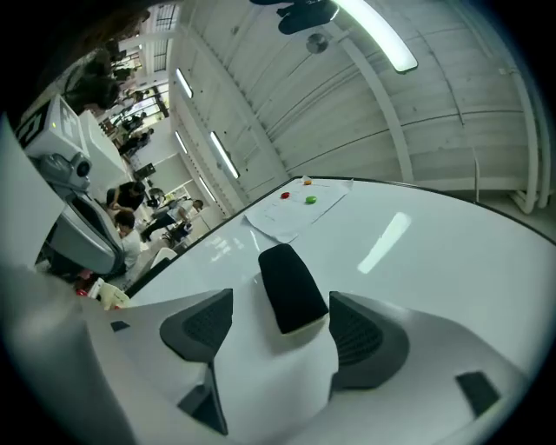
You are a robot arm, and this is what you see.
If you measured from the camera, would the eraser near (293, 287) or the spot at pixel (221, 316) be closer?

the spot at pixel (221, 316)

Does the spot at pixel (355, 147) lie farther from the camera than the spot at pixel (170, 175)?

no

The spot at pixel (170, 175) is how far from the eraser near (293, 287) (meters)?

6.90 m

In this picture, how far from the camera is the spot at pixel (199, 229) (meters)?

5.04 m

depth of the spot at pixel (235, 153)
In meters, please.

2.86 m

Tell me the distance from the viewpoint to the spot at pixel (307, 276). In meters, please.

0.14 m

